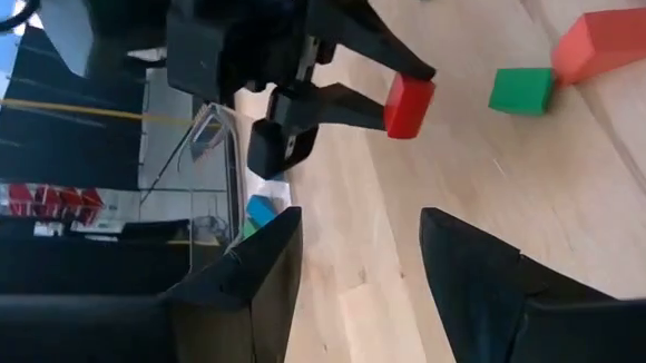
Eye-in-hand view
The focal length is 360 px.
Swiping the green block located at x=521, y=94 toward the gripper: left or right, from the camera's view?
Left.
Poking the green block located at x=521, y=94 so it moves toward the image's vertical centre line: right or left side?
Right.
